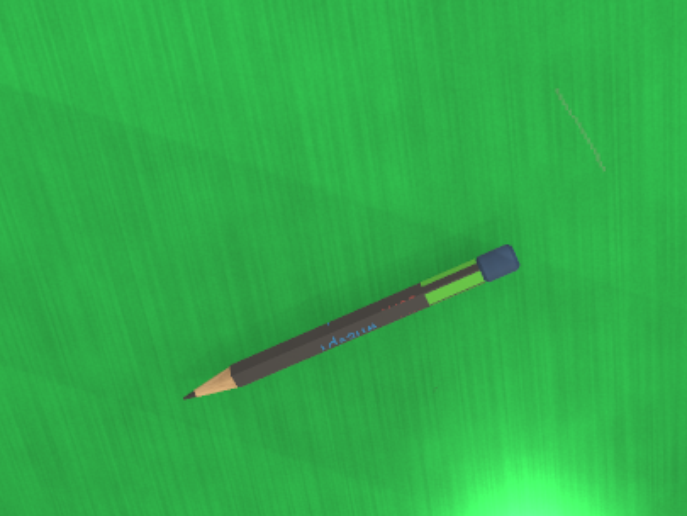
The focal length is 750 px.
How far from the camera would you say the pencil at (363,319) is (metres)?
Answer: The pencil at (363,319) sits about 0.215 m away.
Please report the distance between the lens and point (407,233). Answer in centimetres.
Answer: Close to 21.4 cm.
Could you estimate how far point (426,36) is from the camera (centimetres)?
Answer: The camera is 19.7 cm from point (426,36).
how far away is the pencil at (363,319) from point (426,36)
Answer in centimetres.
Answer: Estimated: 7.8 cm.
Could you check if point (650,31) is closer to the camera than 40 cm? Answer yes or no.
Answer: yes
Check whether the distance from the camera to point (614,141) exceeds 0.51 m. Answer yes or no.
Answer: no
